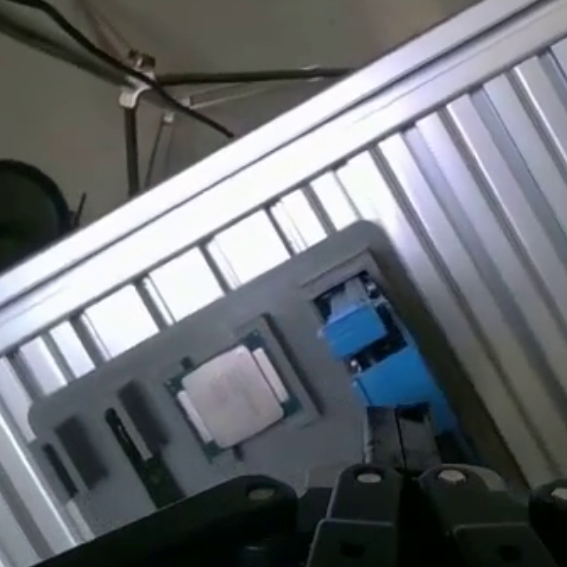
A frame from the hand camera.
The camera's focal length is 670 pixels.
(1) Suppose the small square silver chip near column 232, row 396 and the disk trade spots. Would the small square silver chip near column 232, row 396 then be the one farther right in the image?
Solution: yes
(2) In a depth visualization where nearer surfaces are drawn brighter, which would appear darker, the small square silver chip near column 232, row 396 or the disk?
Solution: the small square silver chip
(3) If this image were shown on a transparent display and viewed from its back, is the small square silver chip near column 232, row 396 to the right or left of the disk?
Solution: right
